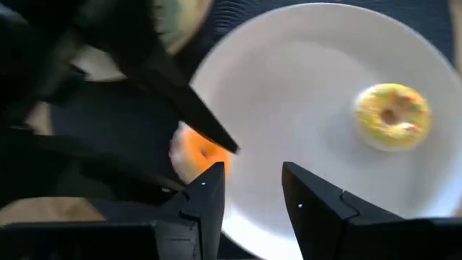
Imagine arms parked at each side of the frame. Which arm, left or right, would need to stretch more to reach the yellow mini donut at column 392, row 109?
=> left
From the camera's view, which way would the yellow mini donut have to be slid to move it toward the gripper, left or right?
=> left
